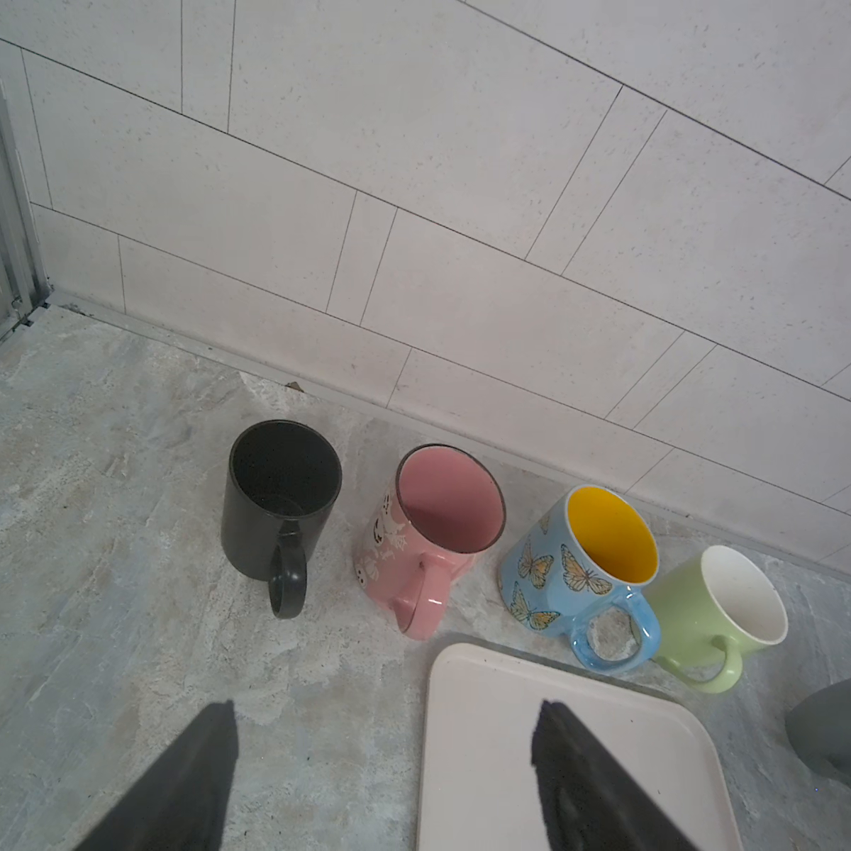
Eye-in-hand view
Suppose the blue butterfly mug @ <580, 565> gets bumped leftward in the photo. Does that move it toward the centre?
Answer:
Yes
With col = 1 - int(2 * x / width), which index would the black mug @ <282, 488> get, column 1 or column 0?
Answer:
Column 1
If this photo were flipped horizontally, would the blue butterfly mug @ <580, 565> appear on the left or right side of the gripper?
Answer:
Left
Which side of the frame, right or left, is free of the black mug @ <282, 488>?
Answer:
Right
